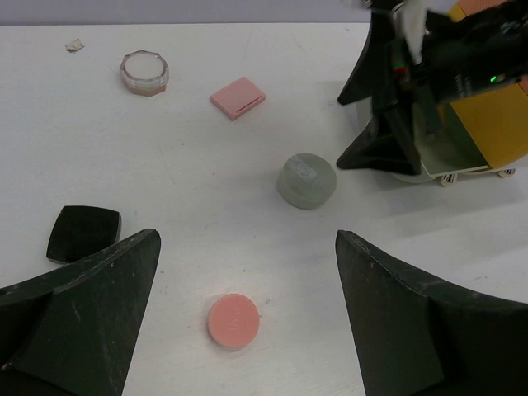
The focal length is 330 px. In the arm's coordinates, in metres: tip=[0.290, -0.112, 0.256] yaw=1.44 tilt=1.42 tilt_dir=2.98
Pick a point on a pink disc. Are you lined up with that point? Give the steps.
Pink disc: pixel (233, 321)
Going straight down, the gripper lands at: (209, 323)
Offset right in the picture ≈ 0.026 m
Offset up in the picture ≈ 0.003 m
Picture right, in the arm's axes = (cos(yaw), sin(yaw)) = (cos(1.44), sin(1.44)) = (0.130, 0.991)
Picture up, in the arm's axes = (-sin(yaw), cos(yaw)) = (-0.991, 0.130)
Move = offset right · picture right + offset up · picture up = 0.026 · (0.130, 0.991) + 0.003 · (-0.991, 0.130) = (0.000, 0.026) m
Goal = tip + move = (0.290, -0.112) + (0.000, 0.026) = (0.290, -0.086) m
Length of the move = √(0.000² + 0.026²) = 0.026 m
Lined up (within 0.02 m)? 0.026 ≥ 0.02, so no
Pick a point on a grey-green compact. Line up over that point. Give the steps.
Grey-green compact: pixel (307, 180)
Going straight down, the gripper lands at: (209, 323)
Offset right in the picture ≈ 0.113 m
Offset up in the picture ≈ 0.183 m
Picture right, in the arm's axes = (cos(yaw), sin(yaw)) = (cos(1.44), sin(1.44)) = (0.130, 0.991)
Picture up, in the arm's axes = (-sin(yaw), cos(yaw)) = (-0.991, 0.130)
Move = offset right · picture right + offset up · picture up = 0.113 · (0.130, 0.991) + 0.183 · (-0.991, 0.130) = (-0.167, 0.136) m
Goal = tip + move = (0.290, -0.112) + (-0.167, 0.136) = (0.123, 0.024) m
Length of the move = √((-0.167)² + 0.136²) = 0.215 m
Lined up before moving (within 0.02 m)? 0.215 ≥ 0.02, so no
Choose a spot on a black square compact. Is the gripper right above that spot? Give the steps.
Black square compact: pixel (83, 233)
Going straight down, the gripper lands at: (209, 323)
Offset right in the picture ≈ -0.145 m
Offset up in the picture ≈ 0.087 m
Picture right, in the arm's axes = (cos(yaw), sin(yaw)) = (cos(1.44), sin(1.44)) = (0.130, 0.991)
Picture up, in the arm's axes = (-sin(yaw), cos(yaw)) = (-0.991, 0.130)
Move = offset right · picture right + offset up · picture up = -0.145 · (0.130, 0.991) + 0.087 · (-0.991, 0.130) = (-0.105, -0.132) m
Goal = tip + move = (0.290, -0.112) + (-0.105, -0.132) = (0.185, -0.244) m
Length of the move = √((-0.105)² + (-0.132)²) = 0.169 m
Lined up (within 0.02 m)? 0.169 ≥ 0.02, so no
